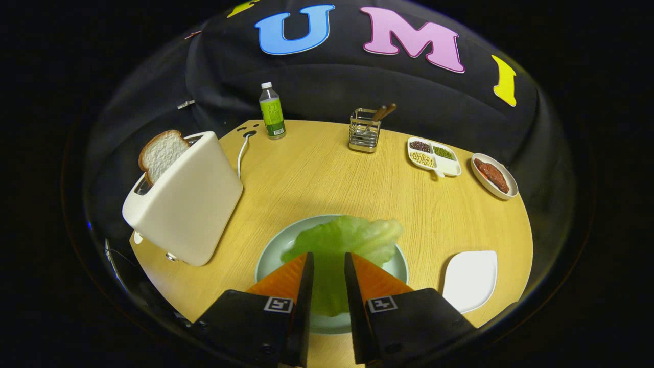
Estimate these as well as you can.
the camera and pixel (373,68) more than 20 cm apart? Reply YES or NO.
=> YES
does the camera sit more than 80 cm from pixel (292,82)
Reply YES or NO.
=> NO
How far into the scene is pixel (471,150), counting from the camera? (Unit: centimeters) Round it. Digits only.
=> 49
